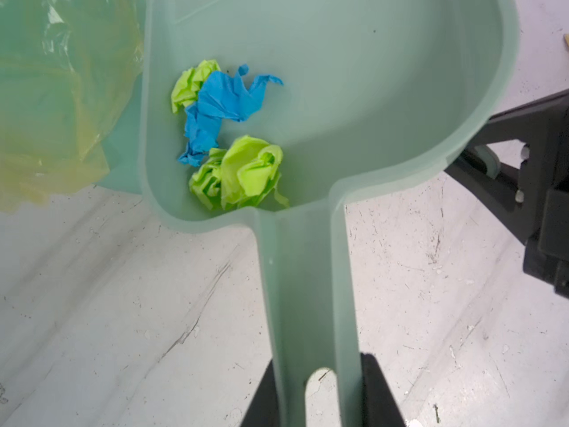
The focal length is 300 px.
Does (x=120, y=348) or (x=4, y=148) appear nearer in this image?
(x=4, y=148)

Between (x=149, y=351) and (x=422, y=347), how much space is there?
0.996 ft

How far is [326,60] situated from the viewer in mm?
138

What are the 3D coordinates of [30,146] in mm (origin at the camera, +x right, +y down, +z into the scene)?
(-152, -38, 204)

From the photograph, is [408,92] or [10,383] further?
[10,383]

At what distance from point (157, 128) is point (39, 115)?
0.09 m

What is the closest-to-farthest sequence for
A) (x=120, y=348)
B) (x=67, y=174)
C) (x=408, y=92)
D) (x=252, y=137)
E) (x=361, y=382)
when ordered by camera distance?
(x=361, y=382) < (x=408, y=92) < (x=252, y=137) < (x=67, y=174) < (x=120, y=348)

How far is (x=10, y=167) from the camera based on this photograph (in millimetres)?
212

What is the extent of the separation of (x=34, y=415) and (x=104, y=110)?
0.34 m

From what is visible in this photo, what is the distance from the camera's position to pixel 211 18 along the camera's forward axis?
158 millimetres

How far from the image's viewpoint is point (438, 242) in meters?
0.34

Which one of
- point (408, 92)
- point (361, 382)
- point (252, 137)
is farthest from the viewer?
point (252, 137)

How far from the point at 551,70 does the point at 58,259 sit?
26.84 inches

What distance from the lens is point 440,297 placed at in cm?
32.6

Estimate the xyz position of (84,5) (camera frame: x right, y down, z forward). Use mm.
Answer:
(-104, -103, 171)

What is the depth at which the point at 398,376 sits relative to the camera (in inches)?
12.48

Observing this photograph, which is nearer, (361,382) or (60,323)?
(361,382)

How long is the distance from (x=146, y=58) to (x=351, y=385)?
0.16 m

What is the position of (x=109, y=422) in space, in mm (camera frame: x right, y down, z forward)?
(-181, 206, 355)

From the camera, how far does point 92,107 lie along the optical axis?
0.20 meters

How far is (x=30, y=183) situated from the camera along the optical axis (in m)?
0.23

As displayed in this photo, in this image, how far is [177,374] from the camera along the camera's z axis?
1.162 feet
